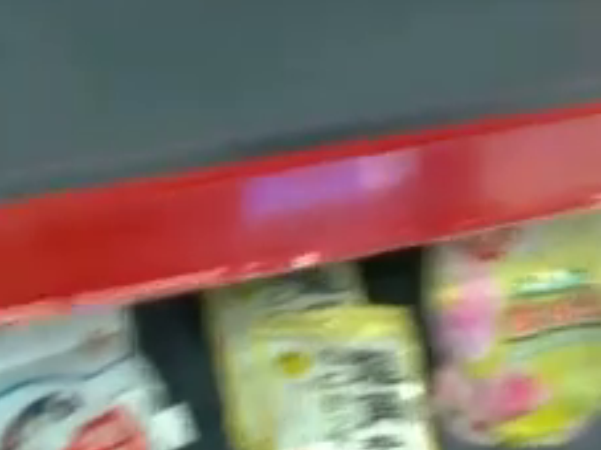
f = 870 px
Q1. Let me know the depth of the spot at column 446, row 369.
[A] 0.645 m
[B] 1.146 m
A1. A

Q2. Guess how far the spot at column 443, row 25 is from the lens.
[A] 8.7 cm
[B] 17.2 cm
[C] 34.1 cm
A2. C

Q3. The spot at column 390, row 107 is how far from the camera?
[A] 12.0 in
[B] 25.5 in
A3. A

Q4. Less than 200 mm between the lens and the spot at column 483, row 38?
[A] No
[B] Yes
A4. A

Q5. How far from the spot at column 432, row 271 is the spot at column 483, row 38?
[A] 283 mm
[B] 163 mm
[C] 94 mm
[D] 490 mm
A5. A

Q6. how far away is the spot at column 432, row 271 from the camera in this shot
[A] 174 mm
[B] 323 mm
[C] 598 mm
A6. C

